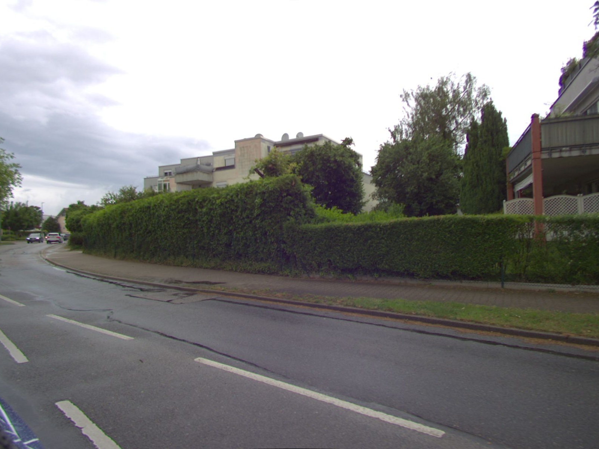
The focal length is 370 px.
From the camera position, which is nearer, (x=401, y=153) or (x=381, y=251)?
(x=381, y=251)

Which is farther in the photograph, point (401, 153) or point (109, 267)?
point (401, 153)

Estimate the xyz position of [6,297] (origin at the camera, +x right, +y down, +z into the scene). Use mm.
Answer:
(-7277, 1762, 9217)

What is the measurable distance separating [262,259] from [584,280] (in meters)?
8.94

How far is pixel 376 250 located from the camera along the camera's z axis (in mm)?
10270

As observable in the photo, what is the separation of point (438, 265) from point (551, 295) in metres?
2.42

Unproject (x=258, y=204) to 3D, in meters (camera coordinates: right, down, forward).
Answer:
(-1.37, -0.66, 12.52)

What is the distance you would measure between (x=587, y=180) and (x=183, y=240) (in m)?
16.6

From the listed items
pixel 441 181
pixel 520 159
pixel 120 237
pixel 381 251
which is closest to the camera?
pixel 381 251

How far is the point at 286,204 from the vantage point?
1197 centimetres

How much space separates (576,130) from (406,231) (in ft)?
20.2

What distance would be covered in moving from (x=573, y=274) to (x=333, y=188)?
1506 cm

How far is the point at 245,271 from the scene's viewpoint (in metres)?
13.0

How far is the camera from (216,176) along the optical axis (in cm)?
3367

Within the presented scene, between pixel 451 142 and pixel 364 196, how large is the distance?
1107 cm

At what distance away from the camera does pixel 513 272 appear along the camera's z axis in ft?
29.7

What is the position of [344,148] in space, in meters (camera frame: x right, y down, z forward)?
(2.39, -3.88, 19.74)

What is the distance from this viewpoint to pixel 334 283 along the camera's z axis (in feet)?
33.4

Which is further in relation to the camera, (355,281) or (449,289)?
(355,281)

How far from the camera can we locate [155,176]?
69259mm

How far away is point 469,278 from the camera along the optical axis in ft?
30.4

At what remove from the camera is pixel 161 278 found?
12.5m

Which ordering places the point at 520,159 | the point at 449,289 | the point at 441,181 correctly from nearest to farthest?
1. the point at 449,289
2. the point at 520,159
3. the point at 441,181
